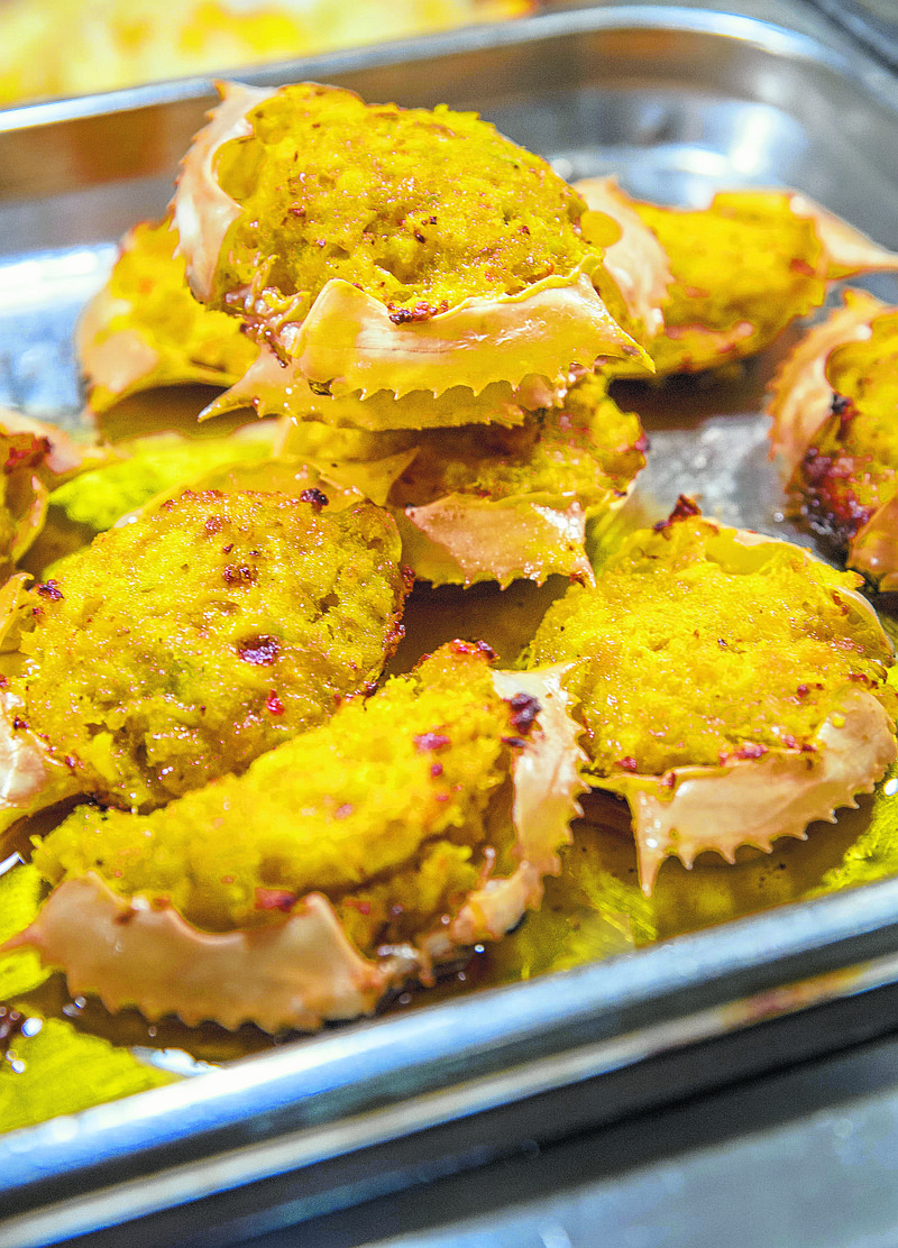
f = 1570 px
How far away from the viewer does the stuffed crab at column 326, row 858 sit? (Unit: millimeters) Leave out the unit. 327
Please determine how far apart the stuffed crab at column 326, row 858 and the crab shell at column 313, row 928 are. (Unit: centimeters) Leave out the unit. 1.5
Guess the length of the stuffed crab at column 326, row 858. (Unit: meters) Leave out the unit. 0.128
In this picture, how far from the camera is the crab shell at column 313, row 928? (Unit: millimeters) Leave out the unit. 320
